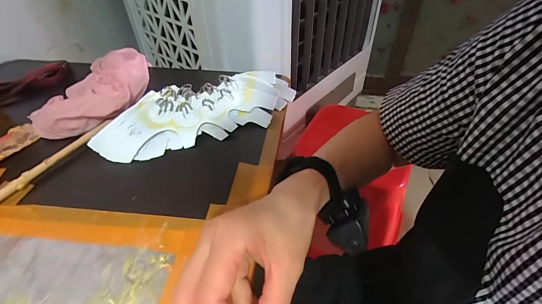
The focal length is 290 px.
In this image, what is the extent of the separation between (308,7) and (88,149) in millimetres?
561

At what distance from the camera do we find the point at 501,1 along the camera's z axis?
115.6cm

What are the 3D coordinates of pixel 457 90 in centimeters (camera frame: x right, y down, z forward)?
(16.4, -5.4, 25.4)

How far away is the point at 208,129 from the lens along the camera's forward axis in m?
0.403

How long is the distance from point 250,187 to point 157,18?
0.518 metres

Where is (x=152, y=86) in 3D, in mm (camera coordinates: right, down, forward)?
(-222, -124, 542)

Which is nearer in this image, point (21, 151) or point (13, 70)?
point (21, 151)

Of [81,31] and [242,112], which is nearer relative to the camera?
[242,112]

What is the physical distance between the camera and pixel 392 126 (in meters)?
0.332

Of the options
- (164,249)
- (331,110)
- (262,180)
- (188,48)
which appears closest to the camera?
(164,249)

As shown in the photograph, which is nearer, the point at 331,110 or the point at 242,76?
the point at 242,76

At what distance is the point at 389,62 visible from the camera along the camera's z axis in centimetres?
134.1

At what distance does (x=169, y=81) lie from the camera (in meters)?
0.530

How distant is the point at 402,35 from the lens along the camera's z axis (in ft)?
4.324

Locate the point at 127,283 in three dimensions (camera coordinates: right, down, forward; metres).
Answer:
(-0.128, 0.118, 0.257)

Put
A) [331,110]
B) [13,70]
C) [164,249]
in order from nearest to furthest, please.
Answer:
1. [164,249]
2. [13,70]
3. [331,110]

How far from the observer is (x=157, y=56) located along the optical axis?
29.50 inches

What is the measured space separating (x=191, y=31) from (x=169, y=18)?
68 mm

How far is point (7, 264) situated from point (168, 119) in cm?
22.4

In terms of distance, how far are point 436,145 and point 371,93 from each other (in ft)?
3.644

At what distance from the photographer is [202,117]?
1.315ft

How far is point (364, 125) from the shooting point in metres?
0.349

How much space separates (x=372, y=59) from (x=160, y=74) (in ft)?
3.182
